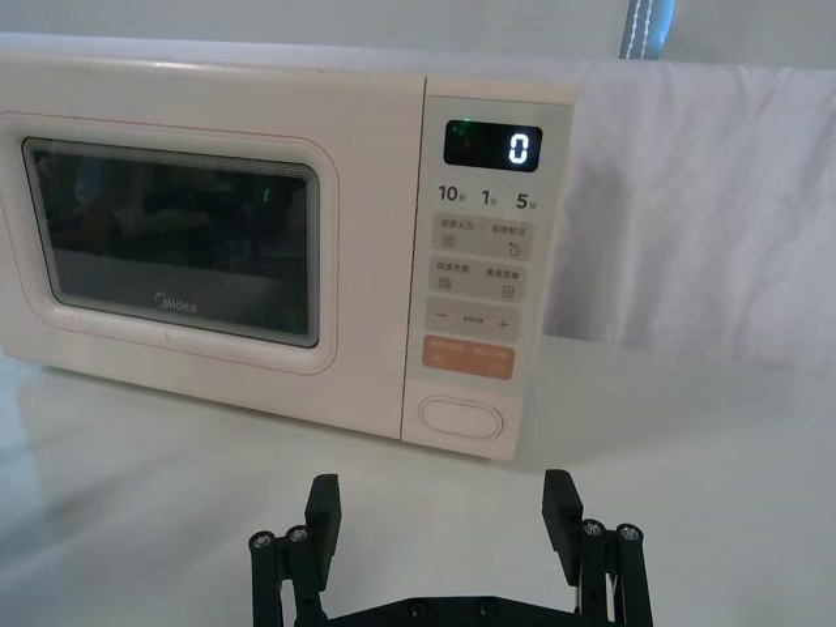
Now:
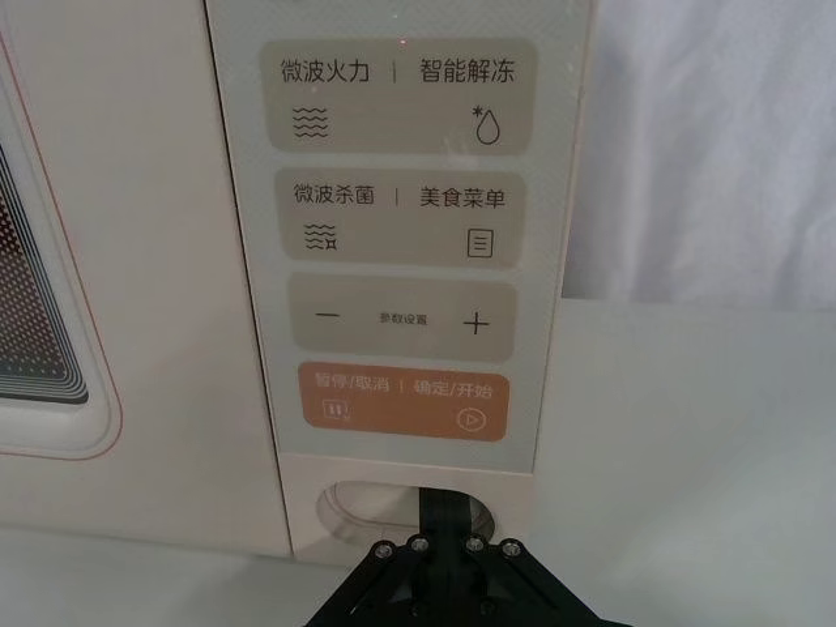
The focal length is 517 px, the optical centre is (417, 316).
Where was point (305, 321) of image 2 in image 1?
[431, 317]
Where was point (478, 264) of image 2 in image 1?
[506, 300]
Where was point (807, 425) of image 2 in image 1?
[703, 425]
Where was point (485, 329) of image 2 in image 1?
[507, 327]
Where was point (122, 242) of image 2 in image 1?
[360, 276]
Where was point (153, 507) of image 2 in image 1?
[333, 406]
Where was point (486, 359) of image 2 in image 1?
[506, 340]
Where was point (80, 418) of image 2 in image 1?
[311, 355]
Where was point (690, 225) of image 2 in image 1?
[666, 297]
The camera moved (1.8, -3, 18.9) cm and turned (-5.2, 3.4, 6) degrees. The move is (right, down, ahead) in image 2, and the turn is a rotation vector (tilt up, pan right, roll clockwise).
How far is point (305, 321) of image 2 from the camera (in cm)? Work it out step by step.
In image 1: (431, 317)
Lens distortion: small
Without the rotation = (431, 317) rotated by (5.2, -3.4, -6) degrees = (398, 270)
Parallax in x = 398 - 305 = 93 px
Pixels from centre = 398 - 417 = -19 px
Depth = (focal length × move right - pixels from centre × move ahead) / parallax = (517 × 1.8 - (-19) × 18.9) / 93 = (930.6 - (-359.1)) / 93 = 1289.7 / 93 = 13.9 cm
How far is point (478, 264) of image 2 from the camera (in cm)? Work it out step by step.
In image 1: (506, 300)
Lens distortion: small
Without the rotation = (506, 300) rotated by (5.2, -3.4, -6) degrees = (471, 246)
Parallax in y = 246 - 264 = -18 px
Pixels from centre = 246 - 316 = -70 px
Depth = (focal length × move down - pixels from centre × move ahead) / parallax = (517 × (-3) - (-70) × 18.9) / (-18) = (-1551 - (-1323)) / (-18) = -228 / (-18) = 12.7 cm
